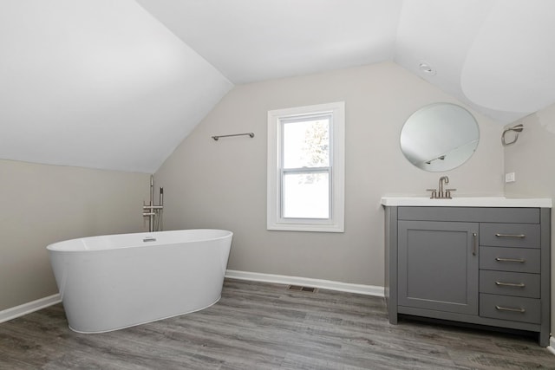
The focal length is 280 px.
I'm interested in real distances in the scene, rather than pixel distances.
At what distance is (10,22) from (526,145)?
3459mm

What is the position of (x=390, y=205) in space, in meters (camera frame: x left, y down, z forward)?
(-0.89, 0.16, 2.19)

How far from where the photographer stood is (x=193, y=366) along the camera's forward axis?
5.32 feet

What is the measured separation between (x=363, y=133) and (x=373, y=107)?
0.26 metres

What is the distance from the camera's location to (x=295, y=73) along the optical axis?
3.03 meters

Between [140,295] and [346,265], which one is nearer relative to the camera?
[140,295]

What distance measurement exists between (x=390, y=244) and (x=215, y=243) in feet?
4.79

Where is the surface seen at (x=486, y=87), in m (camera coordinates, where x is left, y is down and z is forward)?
(-1.58, -0.73, 2.09)

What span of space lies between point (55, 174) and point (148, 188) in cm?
114

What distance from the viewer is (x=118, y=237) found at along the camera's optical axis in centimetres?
274

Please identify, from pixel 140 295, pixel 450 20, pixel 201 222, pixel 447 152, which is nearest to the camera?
pixel 450 20

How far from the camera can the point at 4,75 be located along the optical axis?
1758 mm

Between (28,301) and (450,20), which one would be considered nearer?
(450,20)

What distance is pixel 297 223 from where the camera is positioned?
308cm

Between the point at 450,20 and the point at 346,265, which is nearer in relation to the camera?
the point at 450,20

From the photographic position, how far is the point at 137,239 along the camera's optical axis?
9.43ft

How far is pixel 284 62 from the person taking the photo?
2.80m

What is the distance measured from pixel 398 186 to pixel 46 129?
3.12 metres

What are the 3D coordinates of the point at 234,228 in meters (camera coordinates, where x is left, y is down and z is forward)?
(0.51, 0.52, 3.31)

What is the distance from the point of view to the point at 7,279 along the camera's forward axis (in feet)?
7.22

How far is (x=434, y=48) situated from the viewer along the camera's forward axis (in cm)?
211

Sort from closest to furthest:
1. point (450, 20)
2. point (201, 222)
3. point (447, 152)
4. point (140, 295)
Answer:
point (450, 20)
point (140, 295)
point (447, 152)
point (201, 222)

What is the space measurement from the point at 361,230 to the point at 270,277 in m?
1.14
